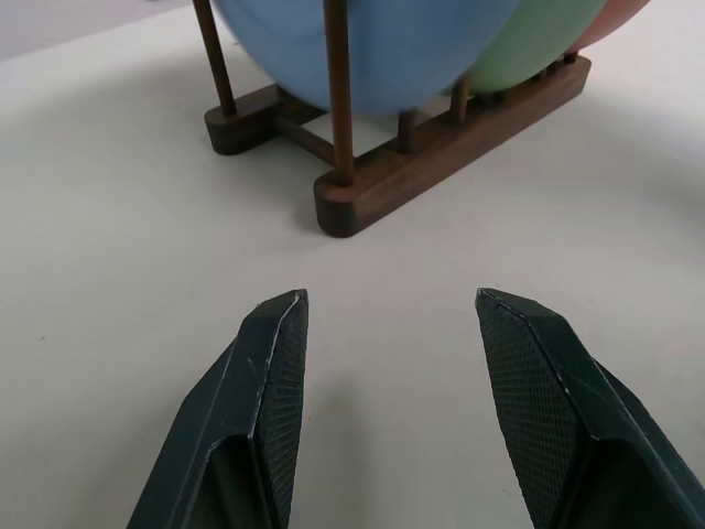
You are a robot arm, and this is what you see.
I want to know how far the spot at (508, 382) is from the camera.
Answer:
8.4 centimeters.
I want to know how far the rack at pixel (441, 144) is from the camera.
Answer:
21.1 centimeters.
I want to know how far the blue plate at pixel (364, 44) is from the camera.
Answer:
15.2 centimeters.
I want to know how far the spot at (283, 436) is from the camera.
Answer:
7.1 centimeters.
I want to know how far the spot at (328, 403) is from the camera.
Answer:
12.8 centimeters.
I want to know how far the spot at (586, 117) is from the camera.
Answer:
25.6 centimeters.
